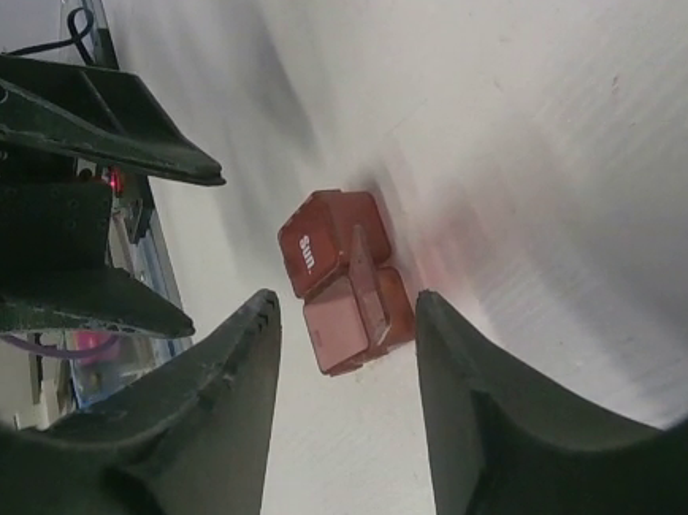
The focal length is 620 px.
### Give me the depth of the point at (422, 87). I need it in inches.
Approx. 7.4 in.

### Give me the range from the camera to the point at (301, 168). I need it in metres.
Approx. 0.262 m.

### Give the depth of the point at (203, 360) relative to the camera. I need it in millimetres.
Approx. 99 mm.

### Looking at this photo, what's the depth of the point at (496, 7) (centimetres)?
Approx. 15.8 cm.

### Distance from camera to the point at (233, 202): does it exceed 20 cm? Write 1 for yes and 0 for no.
1

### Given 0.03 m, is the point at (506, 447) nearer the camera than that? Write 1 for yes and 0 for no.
0

